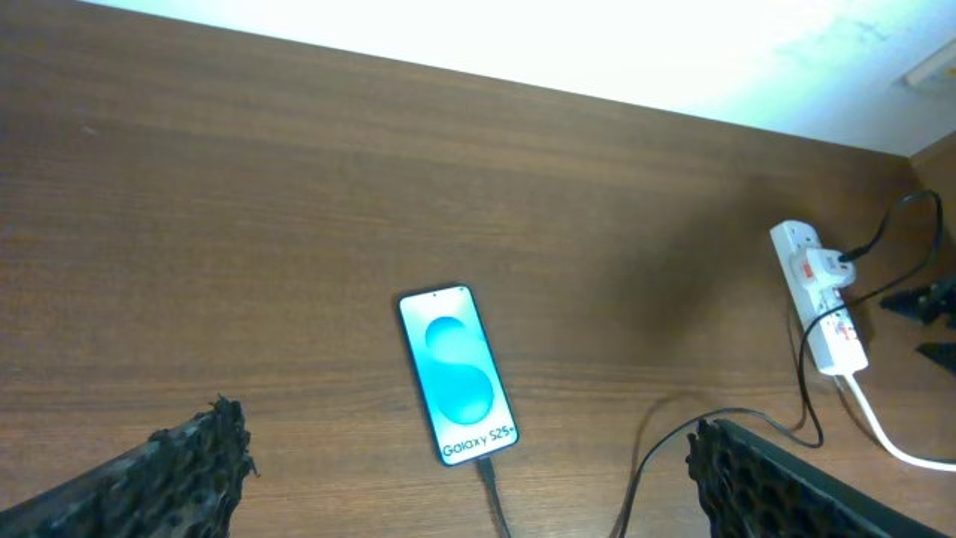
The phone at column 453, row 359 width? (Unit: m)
Roughly 0.072m.
